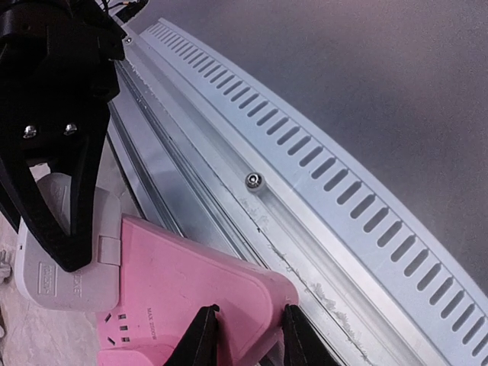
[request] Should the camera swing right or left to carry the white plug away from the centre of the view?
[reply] Right
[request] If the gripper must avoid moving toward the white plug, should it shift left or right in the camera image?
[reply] Right
